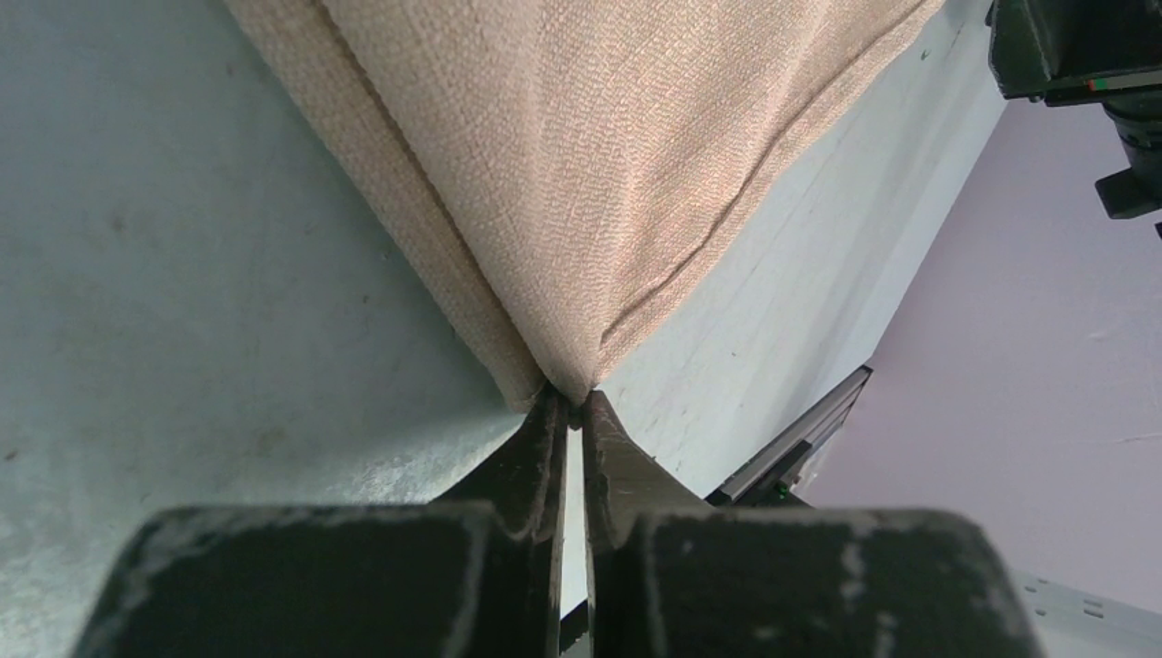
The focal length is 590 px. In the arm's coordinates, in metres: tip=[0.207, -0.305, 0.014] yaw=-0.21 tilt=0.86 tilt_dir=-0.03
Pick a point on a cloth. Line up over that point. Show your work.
Cloth: at (562, 136)
Where the gripper would land: (556, 387)
Gap right in the picture ~ -0.004 m
Gap up in the picture ~ 0.072 m
Picture right, in the arm's axes = (cos(yaw), sin(yaw)) = (cos(-0.21), sin(-0.21)) = (0.978, -0.208)
Picture up, in the arm's axes = (-sin(yaw), cos(yaw)) = (0.208, 0.978)
Move = gap right * picture right + gap up * picture up = -0.004 * (0.978, -0.208) + 0.072 * (0.208, 0.978) = (0.011, 0.071) m
Target = tip + move = (0.207, -0.305) + (0.011, 0.071) = (0.218, -0.234) m
Length of the move = sqrt(0.011**2 + 0.071**2) = 0.072 m
Lined up before the move (within 0.02 m)? 0.072 >= 0.02, so no
